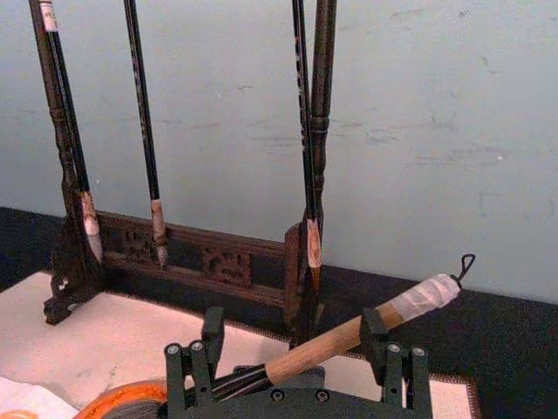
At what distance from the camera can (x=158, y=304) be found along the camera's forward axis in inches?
14.70

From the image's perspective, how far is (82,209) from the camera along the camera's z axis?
13.01 inches

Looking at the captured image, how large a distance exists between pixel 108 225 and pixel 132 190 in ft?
0.69

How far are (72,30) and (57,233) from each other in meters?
0.31

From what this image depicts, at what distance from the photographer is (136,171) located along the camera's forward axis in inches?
20.53

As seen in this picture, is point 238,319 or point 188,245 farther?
point 238,319

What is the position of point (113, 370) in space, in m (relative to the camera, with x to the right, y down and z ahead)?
(-0.143, 0.141, 0.298)

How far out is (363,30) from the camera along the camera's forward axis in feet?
1.13

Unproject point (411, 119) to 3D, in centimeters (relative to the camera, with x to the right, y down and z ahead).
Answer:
(14.1, -9.5, 36.0)

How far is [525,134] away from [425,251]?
15.9 cm

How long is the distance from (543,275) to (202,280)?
0.36 m

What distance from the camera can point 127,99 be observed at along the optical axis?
47.9cm

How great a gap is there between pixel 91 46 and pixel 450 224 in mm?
517

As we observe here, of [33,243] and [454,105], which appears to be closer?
[454,105]

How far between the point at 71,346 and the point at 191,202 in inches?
9.47

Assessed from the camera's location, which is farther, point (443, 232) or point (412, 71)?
point (443, 232)

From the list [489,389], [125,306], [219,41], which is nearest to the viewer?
[489,389]

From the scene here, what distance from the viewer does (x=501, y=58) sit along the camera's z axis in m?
0.31

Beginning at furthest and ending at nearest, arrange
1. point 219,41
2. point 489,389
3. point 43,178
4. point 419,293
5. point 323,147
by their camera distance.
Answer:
point 43,178
point 219,41
point 489,389
point 323,147
point 419,293

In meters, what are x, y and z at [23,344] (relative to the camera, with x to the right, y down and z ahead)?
(-0.245, 0.130, 0.329)

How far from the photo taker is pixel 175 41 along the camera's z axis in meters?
0.42

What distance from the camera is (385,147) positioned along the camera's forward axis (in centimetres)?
38.0

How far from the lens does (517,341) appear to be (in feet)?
1.03
